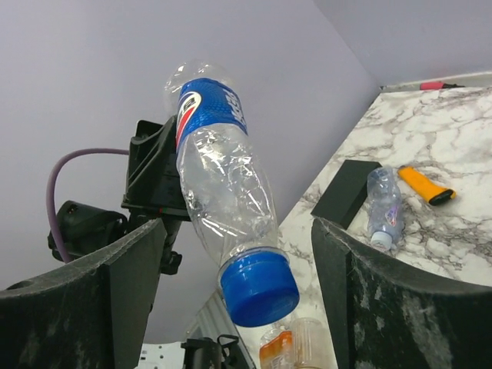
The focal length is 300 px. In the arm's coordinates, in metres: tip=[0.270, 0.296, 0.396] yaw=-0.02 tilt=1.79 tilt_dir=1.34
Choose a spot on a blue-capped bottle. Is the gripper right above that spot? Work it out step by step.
Blue-capped bottle: pixel (224, 184)
Where the gripper would land: (236, 226)
Offset right in the image ≈ 0.011 m (as if seen from straight overhead; perspective puts the point's pixel left of the landing spot)
Offset up in the image ≈ 0.006 m
Image right, in the arm's axes = (cos(yaw), sin(yaw)) = (cos(-0.02), sin(-0.02)) = (1.000, -0.020)
Image up, in the arm's axes = (-sin(yaw), cos(yaw)) = (0.020, 1.000)
Move = offset right · image right + offset up · image up = 0.011 · (1.000, -0.020) + 0.006 · (0.020, 1.000) = (0.011, 0.006) m
Target = tip + move = (0.270, 0.296) + (0.011, 0.006) = (0.281, 0.302) m
Distance to move = √(0.011² + 0.006²) = 0.013 m
Lined up (within 0.02 m)? 0.013 < 0.02, so yes
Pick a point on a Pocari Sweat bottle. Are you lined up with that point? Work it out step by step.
Pocari Sweat bottle: pixel (385, 227)
Where the gripper would land: (236, 226)
Offset right in the image ≈ 0.012 m
Offset up in the image ≈ 0.274 m
Image right, in the arm's axes = (cos(yaw), sin(yaw)) = (cos(-0.02), sin(-0.02)) = (1.000, -0.020)
Image up, in the arm's axes = (-sin(yaw), cos(yaw)) = (0.020, 1.000)
Move = offset right · image right + offset up · image up = 0.012 · (1.000, -0.020) + 0.274 · (0.020, 1.000) = (0.017, 0.274) m
Target = tip + move = (0.270, 0.296) + (0.017, 0.274) = (0.287, 0.570) m
Distance to move = √(0.017² + 0.274²) = 0.275 m
Lined up (within 0.02 m)? 0.275 ≥ 0.02, so no
